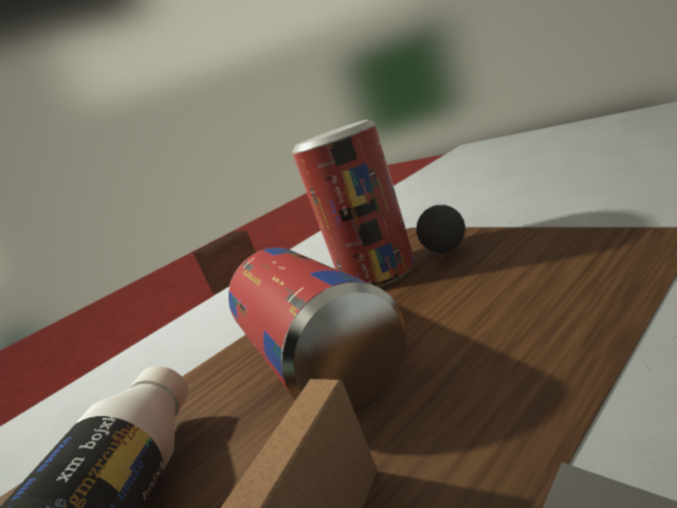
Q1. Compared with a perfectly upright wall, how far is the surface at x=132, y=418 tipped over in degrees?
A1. 42°

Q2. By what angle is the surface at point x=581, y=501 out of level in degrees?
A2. 0°

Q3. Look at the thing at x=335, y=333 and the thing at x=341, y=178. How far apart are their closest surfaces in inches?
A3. 1.0 inches

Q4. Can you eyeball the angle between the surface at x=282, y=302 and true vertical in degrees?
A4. 61°

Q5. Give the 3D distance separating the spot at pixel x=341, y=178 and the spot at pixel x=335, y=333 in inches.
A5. 5.4 inches

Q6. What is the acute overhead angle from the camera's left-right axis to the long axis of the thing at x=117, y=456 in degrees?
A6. 85°

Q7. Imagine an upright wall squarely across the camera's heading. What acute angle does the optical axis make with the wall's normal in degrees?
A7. 18°

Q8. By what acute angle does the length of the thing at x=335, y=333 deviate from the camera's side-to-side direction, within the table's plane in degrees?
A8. 62°

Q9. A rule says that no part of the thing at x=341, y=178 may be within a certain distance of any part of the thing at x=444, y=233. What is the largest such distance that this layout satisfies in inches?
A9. 0.3 inches

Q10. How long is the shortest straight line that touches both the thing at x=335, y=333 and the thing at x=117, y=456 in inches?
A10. 1.7 inches

